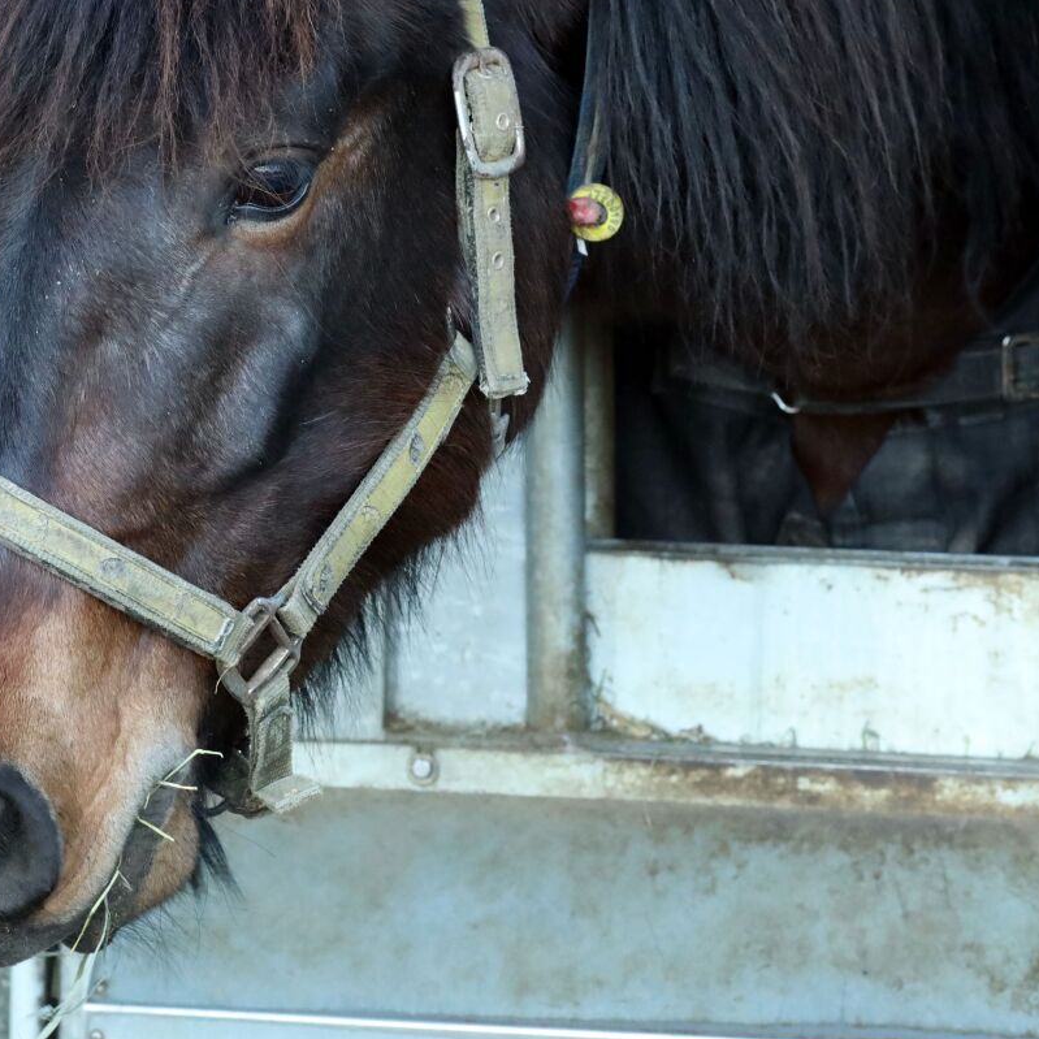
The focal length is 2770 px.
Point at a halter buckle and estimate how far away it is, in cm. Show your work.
Pixel: (489, 113)
Opposite edges: (479, 51), (497, 177)
Apparent span = √((497 − 479)² + (177 − 51)²) = 127 px
Actual span ≈ 5.5 cm
Distance from the camera = focal length × actual span / apparent span = 2770 × 5.5 / 127 = 120.0 cm
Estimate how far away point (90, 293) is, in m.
1.13
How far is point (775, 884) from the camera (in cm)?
148.7
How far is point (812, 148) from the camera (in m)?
1.30
